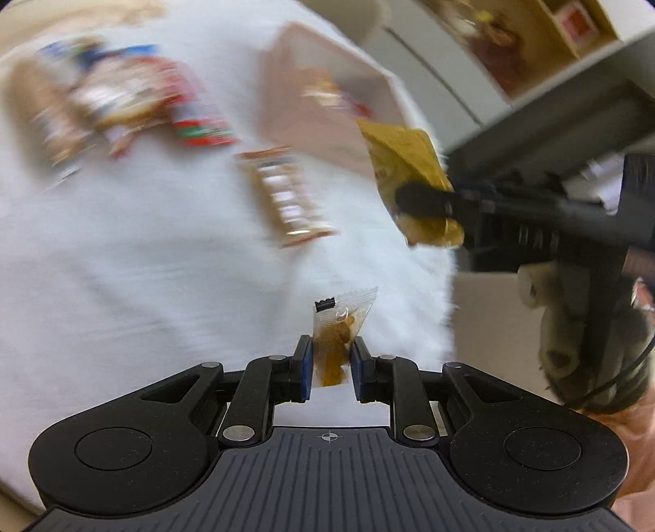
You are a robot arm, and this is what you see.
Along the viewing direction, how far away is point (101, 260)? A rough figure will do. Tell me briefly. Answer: Measured from the camera, point (101, 260) is 7 inches away.
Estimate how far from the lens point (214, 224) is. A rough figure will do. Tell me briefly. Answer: The photo places point (214, 224) at a depth of 9 inches.
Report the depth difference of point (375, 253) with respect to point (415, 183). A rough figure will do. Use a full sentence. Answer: The offset in depth of point (375, 253) relative to point (415, 183) is 7 inches.
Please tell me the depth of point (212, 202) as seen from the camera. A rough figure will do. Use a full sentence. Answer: From the viewpoint of this photo, point (212, 202) is 9 inches away.
